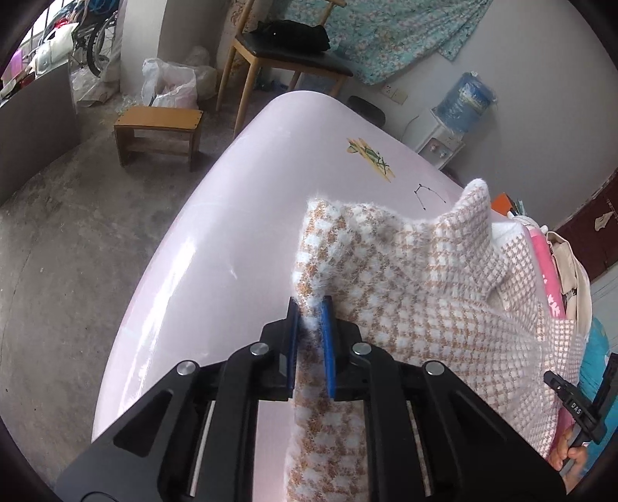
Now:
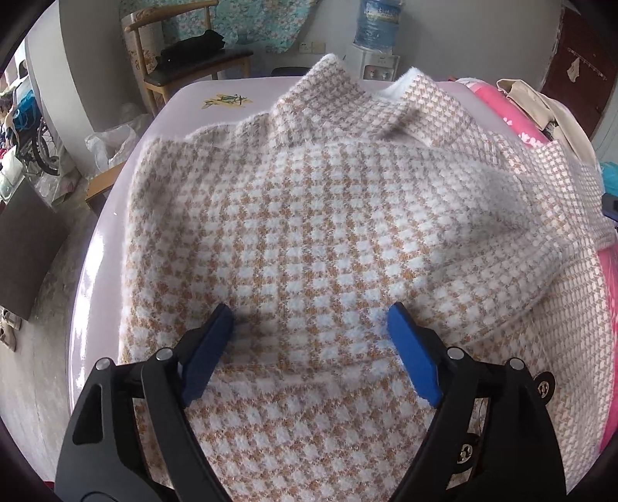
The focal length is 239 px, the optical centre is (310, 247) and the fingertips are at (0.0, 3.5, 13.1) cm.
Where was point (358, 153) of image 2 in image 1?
[490, 323]
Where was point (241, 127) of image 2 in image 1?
[412, 235]
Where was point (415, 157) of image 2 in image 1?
[510, 331]
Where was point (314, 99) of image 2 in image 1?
[467, 236]
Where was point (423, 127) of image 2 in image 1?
[508, 288]
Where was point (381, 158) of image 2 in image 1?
[498, 329]
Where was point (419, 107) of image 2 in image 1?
[512, 266]
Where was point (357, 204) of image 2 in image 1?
[480, 368]
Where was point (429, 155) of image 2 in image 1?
[514, 330]
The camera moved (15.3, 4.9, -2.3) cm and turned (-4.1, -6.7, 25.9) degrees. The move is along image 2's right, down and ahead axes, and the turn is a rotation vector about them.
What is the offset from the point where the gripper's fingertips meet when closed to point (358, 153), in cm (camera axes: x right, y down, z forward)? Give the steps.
In image 1: (490, 323)
Lens distortion: too large to triangulate
Depth by eye ~ 17.3 cm
Right of the camera ~ 3.8 cm
Down from the camera ~ -7.3 cm
Offset = (right, down, depth) - fingertips = (3.8, -7.3, 17.3) - (0.0, 3.5, 13.1) = (3.8, -10.8, 4.2) cm
Would the fingertips close on that exact spot? no
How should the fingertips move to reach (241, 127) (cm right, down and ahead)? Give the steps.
In image 1: (412, 235)
Lens distortion: too large to triangulate
Depth by eye ~ 19.2 cm
Right of the camera ~ -6.3 cm
Down from the camera ~ -10.9 cm
Offset = (right, down, depth) - fingertips = (-6.3, -10.9, 19.2) - (0.0, 3.5, 13.1) = (-6.3, -14.4, 6.1) cm
Would the fingertips close on that exact spot? no
